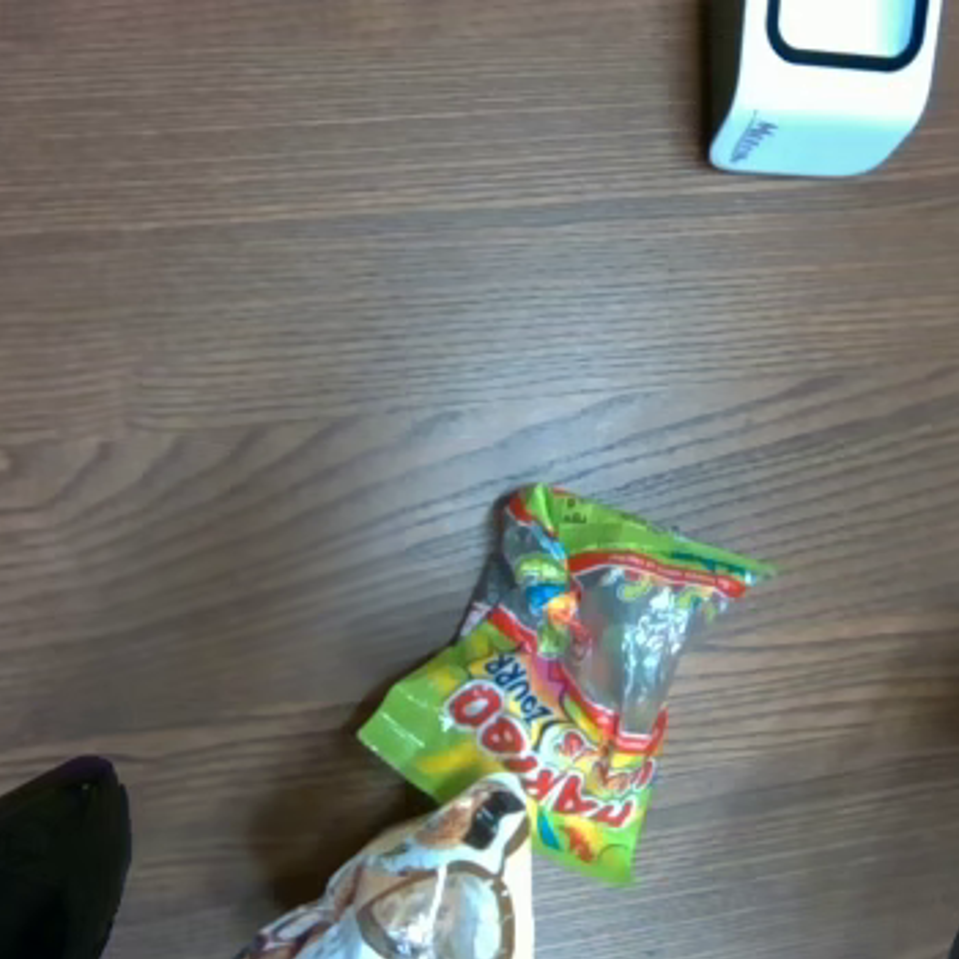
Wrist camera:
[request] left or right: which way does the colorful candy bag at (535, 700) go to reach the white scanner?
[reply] Right.
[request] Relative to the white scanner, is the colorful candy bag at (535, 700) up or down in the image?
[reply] Down.
